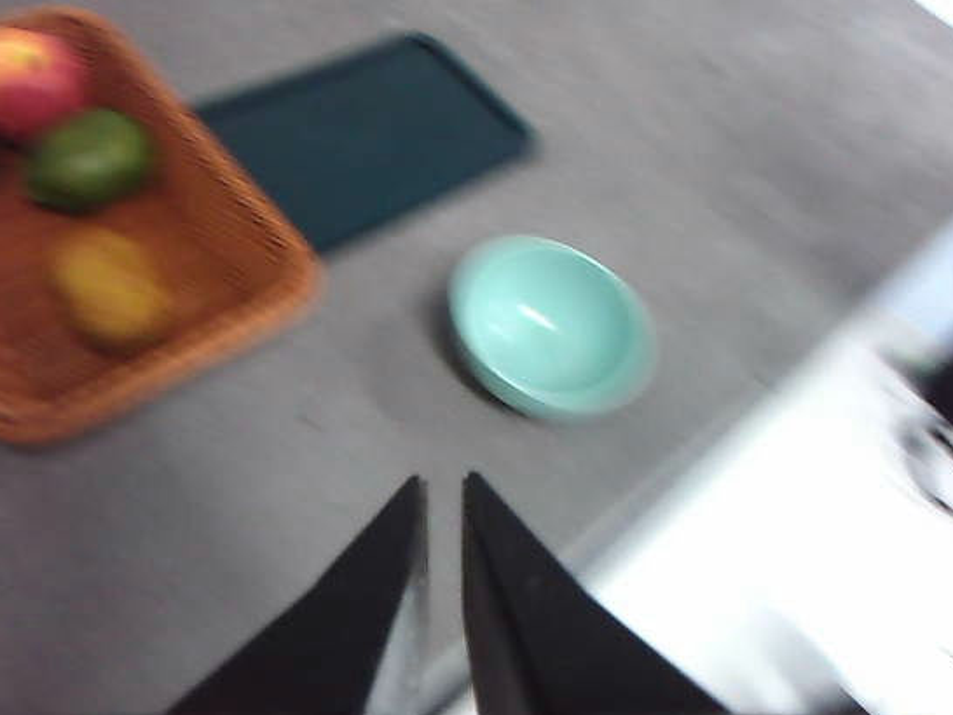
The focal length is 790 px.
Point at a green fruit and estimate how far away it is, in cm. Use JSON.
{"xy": [93, 159], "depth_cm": 48.8}
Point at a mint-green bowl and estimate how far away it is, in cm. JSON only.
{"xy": [555, 333], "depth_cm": 53.7}
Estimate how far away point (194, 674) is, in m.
0.389
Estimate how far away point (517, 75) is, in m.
0.710
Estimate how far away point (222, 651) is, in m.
0.397
